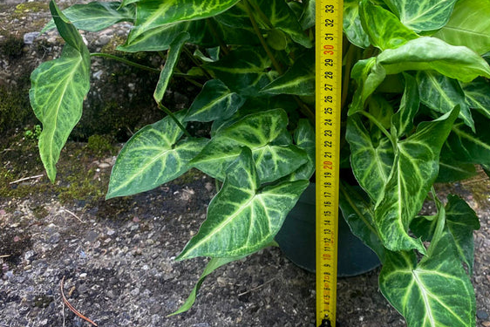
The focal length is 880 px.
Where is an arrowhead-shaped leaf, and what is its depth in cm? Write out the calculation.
Pixel: (59, 93)
Edge pixels: (49, 177), (70, 23)
Apparent span = sqrt((70 - 49)^2 + (177 - 23)^2) = 155 px
Actual span ≈ 14.8 cm
Distance from the camera = focal length * actual span / apparent span = 880 * 14.8 / 155 = 84.0 cm
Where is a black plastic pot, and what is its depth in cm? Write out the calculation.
Pixel: (306, 240)
Edge pixels: (285, 220), (372, 269)
Apparent span = sqrt((372 - 285)^2 + (269 - 220)^2) = 100 px
Actual span ≈ 11.4 cm
Distance from the camera = focal length * actual span / apparent span = 880 * 11.4 / 100 = 100.3 cm
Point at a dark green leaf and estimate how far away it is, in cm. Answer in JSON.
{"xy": [435, 307], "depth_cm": 80.6}
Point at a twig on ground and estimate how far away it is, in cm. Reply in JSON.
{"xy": [71, 307], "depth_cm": 99.7}
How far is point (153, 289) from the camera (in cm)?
101.8
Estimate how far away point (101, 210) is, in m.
1.136
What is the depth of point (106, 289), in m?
1.021
